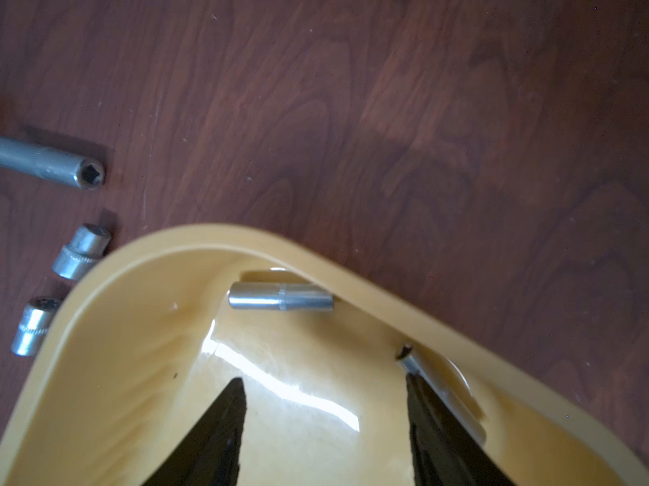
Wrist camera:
In the actual world, the spot at [269, 369] is how far from the spot at [369, 371]? Use cm. Format: JSON
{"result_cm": 4.6}

camera to the spot at [341, 119] distance pls
Use cm. Format: JSON
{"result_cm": 12.2}

What's the depth of the spot at [269, 369] in this frame? Use cm. Format: JSON
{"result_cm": 12.9}

